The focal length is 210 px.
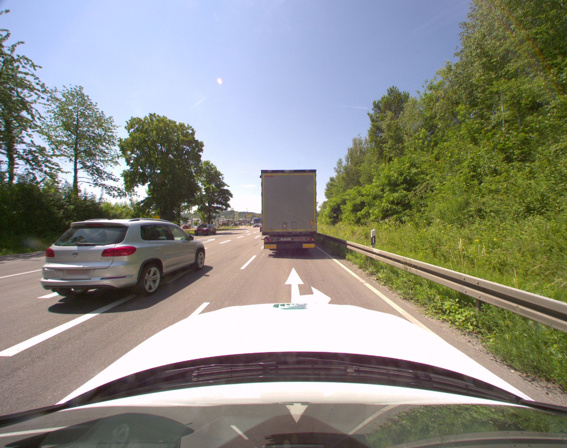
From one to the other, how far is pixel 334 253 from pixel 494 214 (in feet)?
19.6

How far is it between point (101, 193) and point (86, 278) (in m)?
29.2

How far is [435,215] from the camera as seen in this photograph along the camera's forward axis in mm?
10288

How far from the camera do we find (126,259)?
3993 mm

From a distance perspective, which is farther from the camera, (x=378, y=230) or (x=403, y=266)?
(x=378, y=230)

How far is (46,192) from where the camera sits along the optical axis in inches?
736

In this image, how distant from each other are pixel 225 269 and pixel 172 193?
2772cm

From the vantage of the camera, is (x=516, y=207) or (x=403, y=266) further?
(x=516, y=207)

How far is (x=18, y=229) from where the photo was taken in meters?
16.2

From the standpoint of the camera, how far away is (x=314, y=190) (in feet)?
32.1

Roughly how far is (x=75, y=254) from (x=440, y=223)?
451 inches

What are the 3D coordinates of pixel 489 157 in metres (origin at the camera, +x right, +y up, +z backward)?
(9.49, 3.03, -9.98)

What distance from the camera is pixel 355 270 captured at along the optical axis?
6.86 metres

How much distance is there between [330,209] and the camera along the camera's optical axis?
29437mm

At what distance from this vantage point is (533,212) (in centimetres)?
704

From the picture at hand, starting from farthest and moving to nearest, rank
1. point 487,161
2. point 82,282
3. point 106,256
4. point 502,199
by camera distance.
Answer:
point 487,161 → point 502,199 → point 106,256 → point 82,282

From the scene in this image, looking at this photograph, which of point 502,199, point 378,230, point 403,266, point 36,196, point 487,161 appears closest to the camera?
point 403,266

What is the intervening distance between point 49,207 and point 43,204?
1.44ft

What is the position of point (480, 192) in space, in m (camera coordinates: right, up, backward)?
(8.38, 1.30, -9.21)

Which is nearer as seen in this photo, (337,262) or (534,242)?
(534,242)

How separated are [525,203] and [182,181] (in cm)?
3291

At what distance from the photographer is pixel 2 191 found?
16.2m

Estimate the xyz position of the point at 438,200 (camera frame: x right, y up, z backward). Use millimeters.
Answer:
(7743, 1106, -10898)
